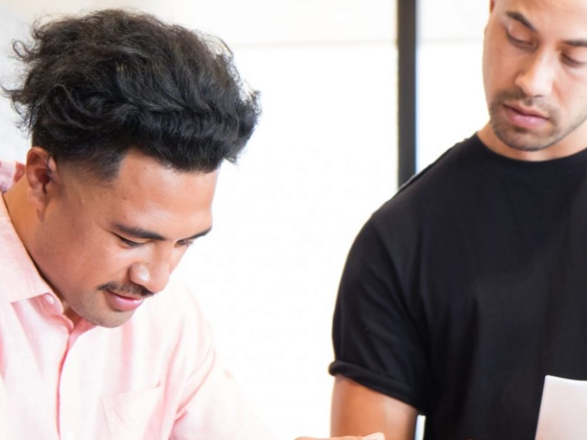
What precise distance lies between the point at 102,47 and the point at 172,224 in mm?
236

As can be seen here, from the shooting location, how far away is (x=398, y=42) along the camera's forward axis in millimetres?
4458

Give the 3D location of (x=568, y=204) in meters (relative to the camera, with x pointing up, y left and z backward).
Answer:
(0.02, -0.43, -1.98)

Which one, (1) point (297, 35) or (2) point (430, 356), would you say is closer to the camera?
(2) point (430, 356)

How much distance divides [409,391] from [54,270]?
0.64m

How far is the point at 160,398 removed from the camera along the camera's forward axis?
1.70m

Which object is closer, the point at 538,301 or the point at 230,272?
the point at 538,301

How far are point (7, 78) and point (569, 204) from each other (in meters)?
0.86

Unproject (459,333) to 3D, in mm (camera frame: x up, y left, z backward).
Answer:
(-173, -253, -1952)

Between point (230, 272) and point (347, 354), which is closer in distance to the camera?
point (347, 354)

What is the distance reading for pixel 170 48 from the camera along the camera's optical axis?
1623 millimetres

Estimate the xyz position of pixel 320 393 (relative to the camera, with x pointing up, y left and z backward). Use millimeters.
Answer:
(-593, -92, -4403)

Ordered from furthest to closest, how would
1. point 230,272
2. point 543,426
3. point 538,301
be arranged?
point 230,272
point 538,301
point 543,426

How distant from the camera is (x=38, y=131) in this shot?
1.62 meters

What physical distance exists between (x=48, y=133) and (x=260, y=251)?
9.57 feet

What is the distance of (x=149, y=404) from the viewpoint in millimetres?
1675

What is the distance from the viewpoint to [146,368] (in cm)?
169

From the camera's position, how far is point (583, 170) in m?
2.00

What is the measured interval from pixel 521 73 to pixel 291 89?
268cm

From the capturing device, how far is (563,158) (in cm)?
201

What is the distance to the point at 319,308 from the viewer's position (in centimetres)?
446

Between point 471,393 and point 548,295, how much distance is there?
19cm

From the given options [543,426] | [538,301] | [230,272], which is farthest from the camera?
[230,272]
